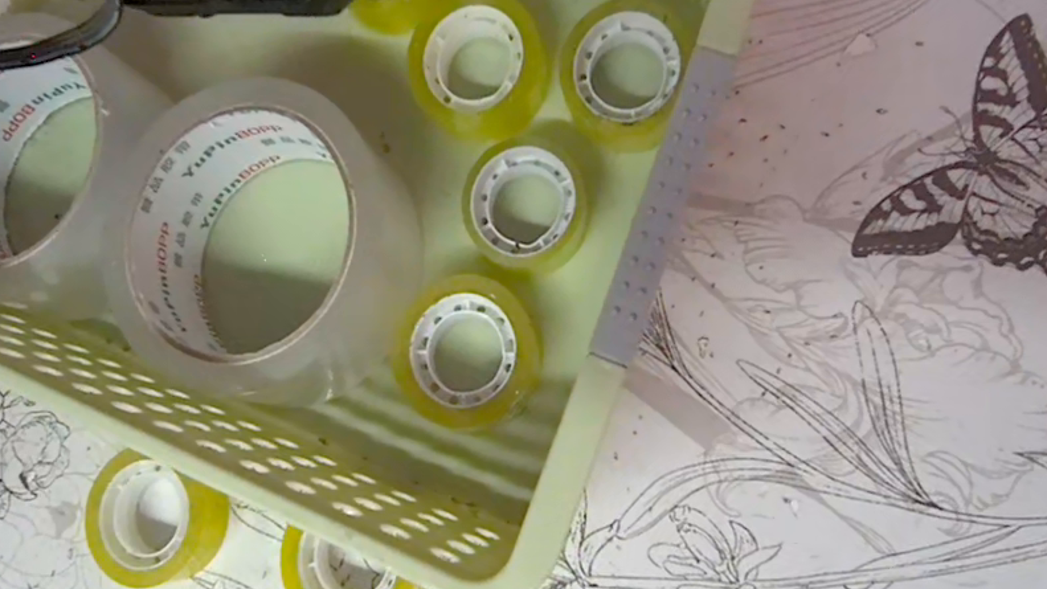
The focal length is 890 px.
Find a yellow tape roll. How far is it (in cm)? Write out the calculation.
Location: (151, 515)
Edges: (88, 499), (212, 559)
Size in the image = √((212 - 88)² + (559 - 499)²) = 138 px
Physical size ≈ 5.0 cm
Distance = focal length · physical size / size in the image = 890 · 5.0 / 138 = 32.2 cm
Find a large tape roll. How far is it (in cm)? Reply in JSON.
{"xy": [248, 129], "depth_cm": 31.1}
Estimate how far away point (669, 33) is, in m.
0.30
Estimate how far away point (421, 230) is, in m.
0.33
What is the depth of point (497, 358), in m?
0.31
